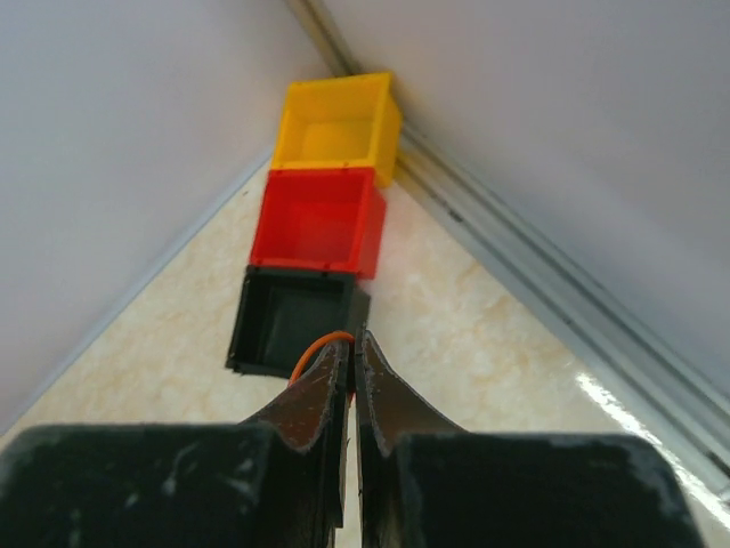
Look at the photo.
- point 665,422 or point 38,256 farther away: point 38,256
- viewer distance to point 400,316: 52cm
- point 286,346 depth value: 57cm
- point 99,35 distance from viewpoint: 44cm
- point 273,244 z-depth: 59cm
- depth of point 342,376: 10cm
